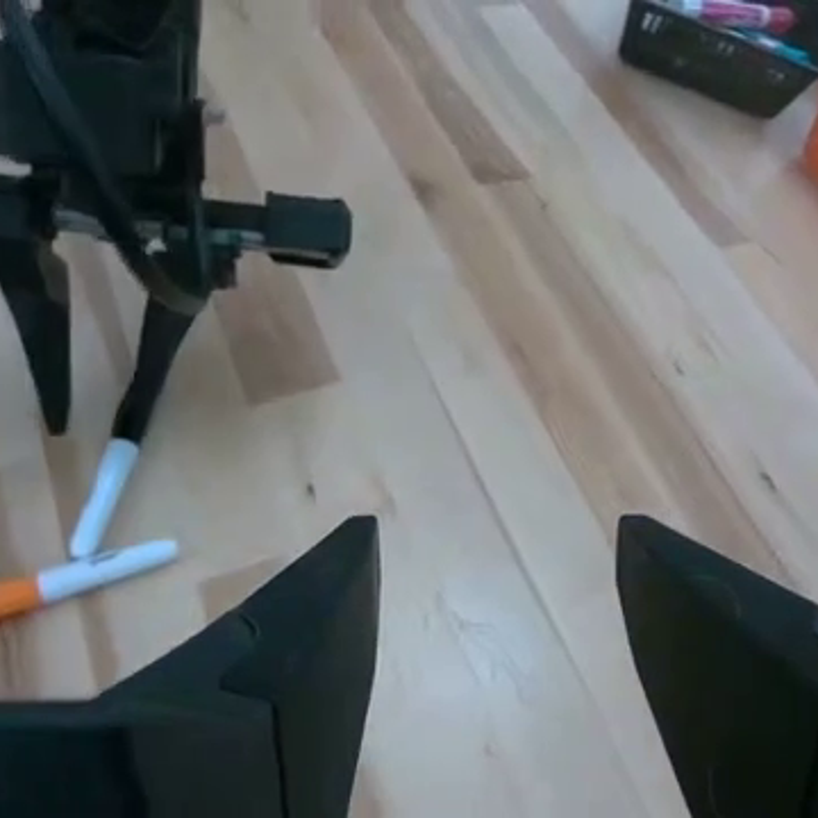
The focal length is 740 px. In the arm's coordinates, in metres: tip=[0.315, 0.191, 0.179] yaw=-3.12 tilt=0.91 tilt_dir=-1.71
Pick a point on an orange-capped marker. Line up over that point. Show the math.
Orange-capped marker: pixel (7, 598)
Spot straight below the gripper: (344, 725)
Error right in the picture: about -0.126 m
Error up in the picture: about 0.036 m
Picture right, in the arm's axes = (cos(yaw), sin(yaw)) = (cos(-3.12), sin(-3.12)) = (-1.000, -0.022)
Picture up, in the arm's axes = (-sin(yaw), cos(yaw)) = (0.022, -1.000)
Move = error right * picture right + error up * picture up = -0.126 * (-1.000, -0.022) + 0.036 * (0.022, -1.000) = (0.127, -0.033) m
New position = tip + move = (0.315, 0.191) + (0.127, -0.033) = (0.442, 0.158) m
Distance to move = sqrt(0.127^2 + (-0.033)^2) = 0.131 m
Already lined up (within 0.02 m)? 0.131 >= 0.02, so no
